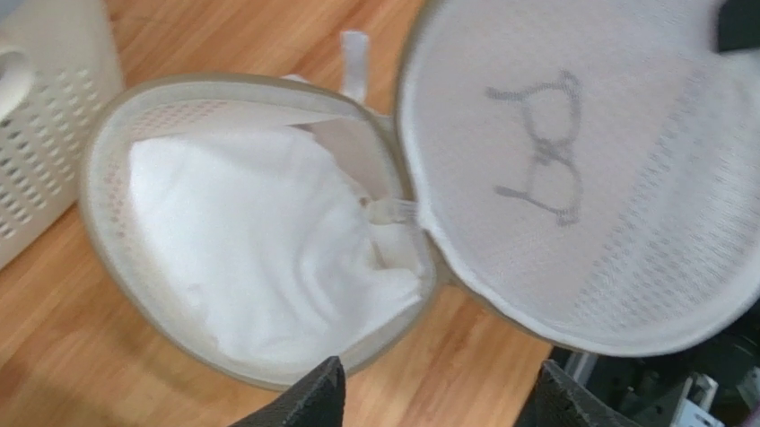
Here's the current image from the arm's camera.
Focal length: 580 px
(1) How far forward until the jaws are level with the white bra near (265, 243)?
Solution: 14.6 cm
(2) Does the white bra near (265, 243) lie left or right of the jaws?
Solution: left
